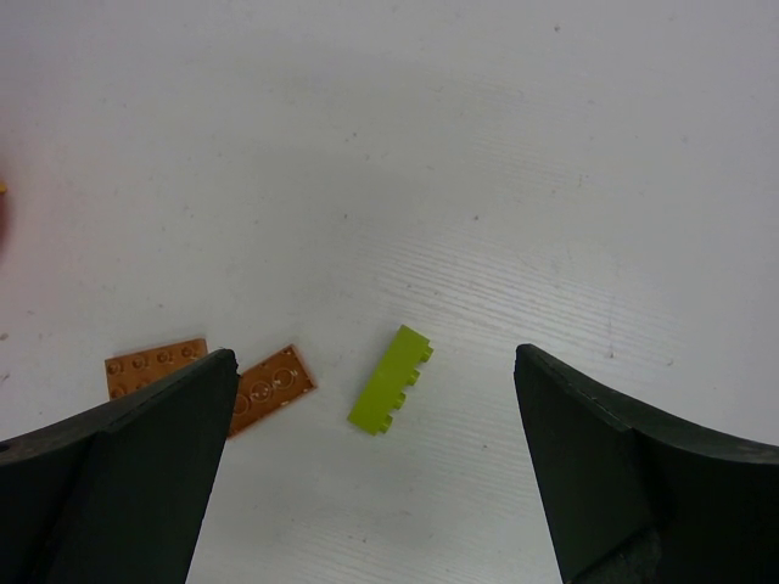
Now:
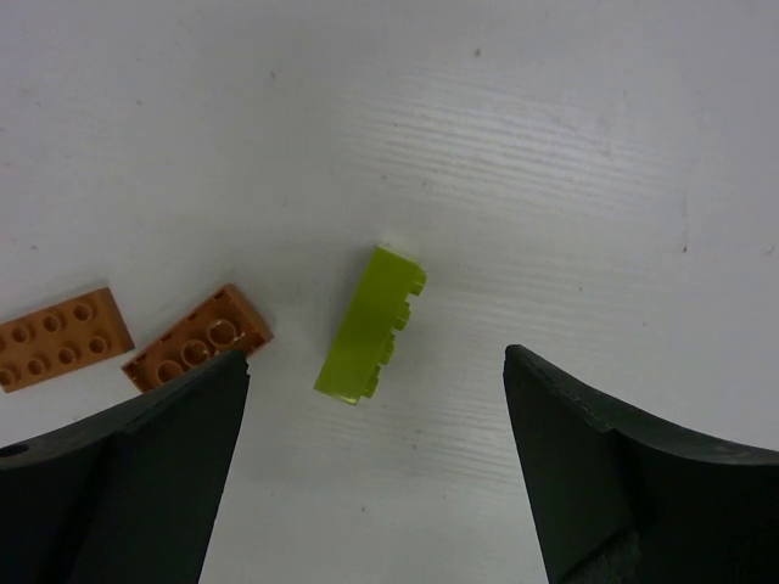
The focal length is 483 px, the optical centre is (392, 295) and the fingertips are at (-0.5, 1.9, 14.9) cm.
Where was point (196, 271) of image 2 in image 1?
[271, 334]
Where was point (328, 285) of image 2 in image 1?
[361, 355]
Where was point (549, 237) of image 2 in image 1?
[517, 338]
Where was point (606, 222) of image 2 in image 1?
[557, 331]
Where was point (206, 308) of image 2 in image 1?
[274, 359]
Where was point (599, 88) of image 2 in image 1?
[552, 246]
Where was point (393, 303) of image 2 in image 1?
[407, 366]
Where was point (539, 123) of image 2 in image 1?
[513, 263]
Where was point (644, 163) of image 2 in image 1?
[581, 295]
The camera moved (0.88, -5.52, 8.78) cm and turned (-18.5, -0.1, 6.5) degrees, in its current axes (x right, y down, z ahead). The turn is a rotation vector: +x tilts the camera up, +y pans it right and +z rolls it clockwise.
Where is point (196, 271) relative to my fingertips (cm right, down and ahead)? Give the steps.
In image 1: (271, 334)
Lens distortion: small
Without the rotation = (271, 334) rotated by (18.5, 0.1, -6.5) degrees = (266, 190)
Parallax in y = 190 − 271 = -81 px
Pixels from centre = 190 − 295 = -105 px
Depth = (focal length × move down − pixels from centre × move ahead) / parallax = (483 × (-5.52) − (-105) × 8.78) / (-81) = (-2666.16 − (-921.9)) / (-81) = -1744.26 / (-81) = 21.5 cm
Right of the camera = (x − centre x) × depth / focal length = (196 − 392) × 21.5 / 483 = -8.7 cm
Down from the camera = (y − centre y) × depth / focal length = (271 − 295) × 21.5 / 483 = -1.1 cm
From the fingertips = (right, down, depth) − fingertips = (-8.7, -1.1, 21.5) − (-0.5, 1.9, 14.9) = (-8.2, -3.0, 6.6) cm
Between the fingers? no
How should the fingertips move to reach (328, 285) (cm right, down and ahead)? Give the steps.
In image 1: (361, 355)
Lens distortion: small
Without the rotation = (361, 355) rotated by (18.5, 0.1, -6.5) degrees = (360, 201)
Parallax in y = 201 − 285 = -84 px
Pixels from centre = 201 − 295 = -94 px
Depth = (focal length × move down − pixels from centre × move ahead) / parallax = (483 × (-5.52) − (-94) × 8.78) / (-84) = (-2666.16 − (-825.32)) / (-84) = -1840.84 / (-84) = 21.9 cm
Right of the camera = (x − centre x) × depth / focal length = (328 − 392) × 21.9 / 483 = -2.9 cm
Down from the camera = (y − centre y) × depth / focal length = (285 − 295) × 21.9 / 483 = -0.5 cm
From the fingertips = (right, down, depth) − fingertips = (-2.9, -0.5, 21.9) − (-0.5, 1.9, 14.9) = (-2.4, -2.4, 7.0) cm
Between the fingers? no
